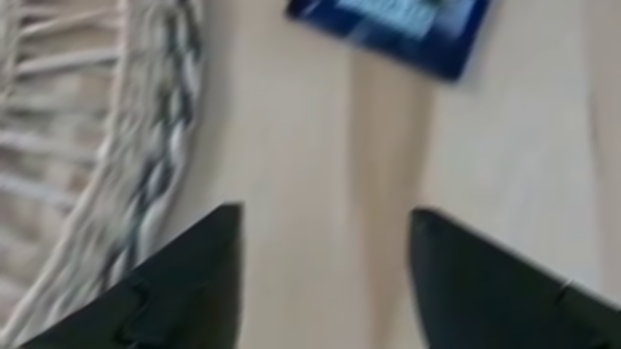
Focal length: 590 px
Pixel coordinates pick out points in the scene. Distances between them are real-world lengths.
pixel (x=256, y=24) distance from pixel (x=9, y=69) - 0.087 m
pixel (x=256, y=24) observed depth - 0.203 m
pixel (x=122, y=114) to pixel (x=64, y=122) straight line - 0.021 m
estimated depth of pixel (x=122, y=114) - 0.194 m
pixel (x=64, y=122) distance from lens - 0.196 m
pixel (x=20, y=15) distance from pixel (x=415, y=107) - 0.142 m
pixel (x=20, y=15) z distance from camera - 0.199 m
